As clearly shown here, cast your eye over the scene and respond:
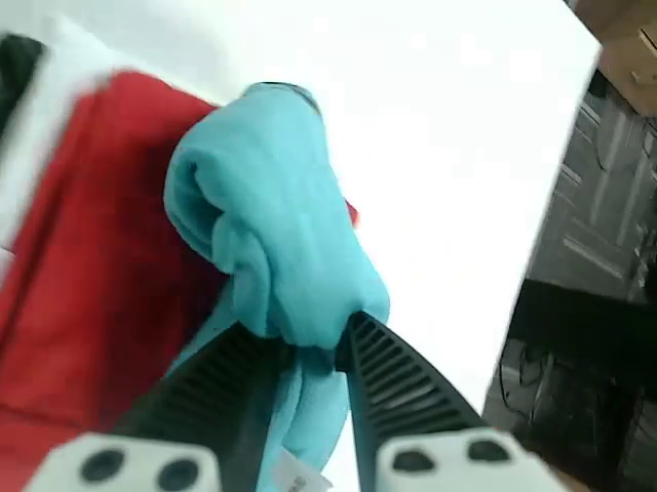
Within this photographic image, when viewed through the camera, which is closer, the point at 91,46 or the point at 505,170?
the point at 91,46

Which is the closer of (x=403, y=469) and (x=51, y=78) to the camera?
(x=403, y=469)

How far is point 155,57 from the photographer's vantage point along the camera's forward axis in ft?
0.721

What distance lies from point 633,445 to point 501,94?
1.790 m

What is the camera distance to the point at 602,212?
1.686 meters

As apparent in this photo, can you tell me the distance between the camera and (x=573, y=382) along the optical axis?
1.709 meters

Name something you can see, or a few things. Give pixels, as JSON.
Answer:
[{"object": "bunched teal shirt", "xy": [276, 235]}]

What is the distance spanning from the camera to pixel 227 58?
0.778ft

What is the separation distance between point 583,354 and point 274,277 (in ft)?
4.132

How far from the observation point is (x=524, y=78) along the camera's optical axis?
0.352 metres

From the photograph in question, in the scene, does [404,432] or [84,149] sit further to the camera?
[84,149]

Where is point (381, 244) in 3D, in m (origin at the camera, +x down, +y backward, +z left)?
(-0.001, -0.303, -0.028)

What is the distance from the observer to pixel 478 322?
36.2cm

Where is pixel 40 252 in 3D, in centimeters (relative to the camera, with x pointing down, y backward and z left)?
(0.2, -16.4, 10.5)

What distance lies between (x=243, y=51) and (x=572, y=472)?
5.435 ft

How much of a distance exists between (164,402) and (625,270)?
2.078 metres

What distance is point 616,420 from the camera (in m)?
1.705

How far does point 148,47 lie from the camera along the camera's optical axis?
21.8cm
